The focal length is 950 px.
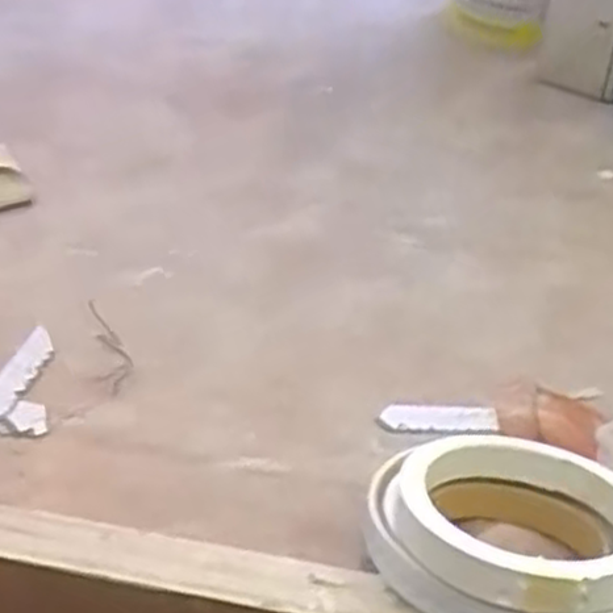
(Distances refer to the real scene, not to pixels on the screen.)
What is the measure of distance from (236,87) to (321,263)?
14.40 inches

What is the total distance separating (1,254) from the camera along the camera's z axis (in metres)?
0.781

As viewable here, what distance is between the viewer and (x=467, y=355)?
711 millimetres

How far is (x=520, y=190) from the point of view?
904 mm

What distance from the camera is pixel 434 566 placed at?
18.63 inches

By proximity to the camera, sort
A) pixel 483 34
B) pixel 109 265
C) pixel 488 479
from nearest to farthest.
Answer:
pixel 488 479
pixel 109 265
pixel 483 34

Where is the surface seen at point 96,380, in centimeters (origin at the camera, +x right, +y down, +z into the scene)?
(-14.6, 5.2, 67.2)

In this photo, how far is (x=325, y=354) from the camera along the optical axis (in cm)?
69.9

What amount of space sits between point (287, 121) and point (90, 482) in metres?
0.512

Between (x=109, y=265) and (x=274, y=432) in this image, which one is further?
(x=109, y=265)

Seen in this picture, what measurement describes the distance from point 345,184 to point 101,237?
0.239m

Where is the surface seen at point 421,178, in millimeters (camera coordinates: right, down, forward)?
(112, -124, 920)

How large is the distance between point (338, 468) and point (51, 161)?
1.420 ft

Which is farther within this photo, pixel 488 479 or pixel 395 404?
pixel 395 404

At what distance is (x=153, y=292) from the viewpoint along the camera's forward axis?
2.527ft

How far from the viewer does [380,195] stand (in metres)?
0.892

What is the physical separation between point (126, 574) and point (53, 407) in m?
0.187

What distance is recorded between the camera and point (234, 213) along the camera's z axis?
838mm

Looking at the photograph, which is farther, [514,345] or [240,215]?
[240,215]

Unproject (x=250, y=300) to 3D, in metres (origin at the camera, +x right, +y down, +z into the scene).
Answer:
(-0.045, -0.005, 0.776)

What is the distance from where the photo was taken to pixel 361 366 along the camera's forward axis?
2.271 ft

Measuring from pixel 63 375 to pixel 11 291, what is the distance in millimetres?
107

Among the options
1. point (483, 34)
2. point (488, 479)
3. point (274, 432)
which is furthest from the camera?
point (483, 34)
